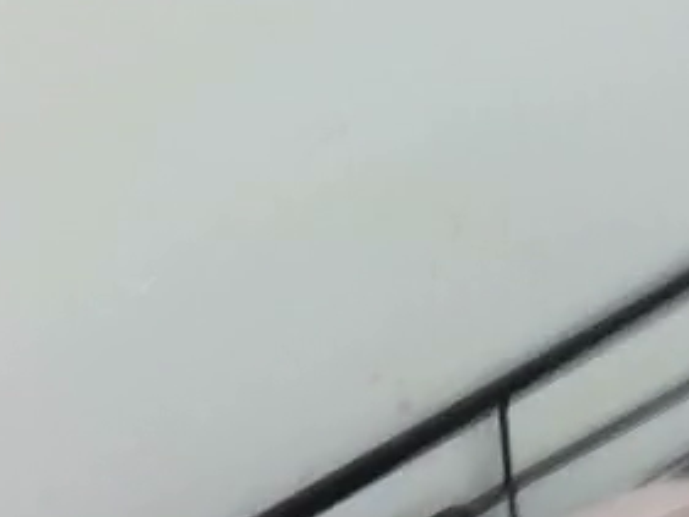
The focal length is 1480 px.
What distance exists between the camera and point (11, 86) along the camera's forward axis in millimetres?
370

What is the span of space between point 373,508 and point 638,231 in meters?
0.139

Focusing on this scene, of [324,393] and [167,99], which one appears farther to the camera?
[324,393]

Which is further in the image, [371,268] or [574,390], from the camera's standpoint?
[574,390]

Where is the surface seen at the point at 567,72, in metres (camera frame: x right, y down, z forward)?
(0.070, -0.059, 0.470)

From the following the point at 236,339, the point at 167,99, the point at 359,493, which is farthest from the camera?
the point at 359,493

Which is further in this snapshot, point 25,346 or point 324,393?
point 324,393

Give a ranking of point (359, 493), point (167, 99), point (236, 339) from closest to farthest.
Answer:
1. point (167, 99)
2. point (236, 339)
3. point (359, 493)

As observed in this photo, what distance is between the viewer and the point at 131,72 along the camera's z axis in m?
0.386

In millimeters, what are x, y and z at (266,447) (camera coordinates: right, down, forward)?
(-26, 63, 488)

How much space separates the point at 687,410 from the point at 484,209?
0.618ft

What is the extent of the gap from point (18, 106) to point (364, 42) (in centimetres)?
10.3

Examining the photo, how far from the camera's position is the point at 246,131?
1.366 feet

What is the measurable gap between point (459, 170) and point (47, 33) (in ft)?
0.499

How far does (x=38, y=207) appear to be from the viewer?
0.392 metres

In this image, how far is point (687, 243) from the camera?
1.804 feet

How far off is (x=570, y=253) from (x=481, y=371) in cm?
5.2

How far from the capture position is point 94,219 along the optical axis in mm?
404

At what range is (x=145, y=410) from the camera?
45.1 cm

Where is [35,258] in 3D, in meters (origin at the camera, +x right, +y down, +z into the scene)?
(-0.084, 0.000, 0.400)

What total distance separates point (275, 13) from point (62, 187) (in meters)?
0.074

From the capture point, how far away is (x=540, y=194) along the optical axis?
49.4 centimetres

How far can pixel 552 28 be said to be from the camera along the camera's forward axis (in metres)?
0.458
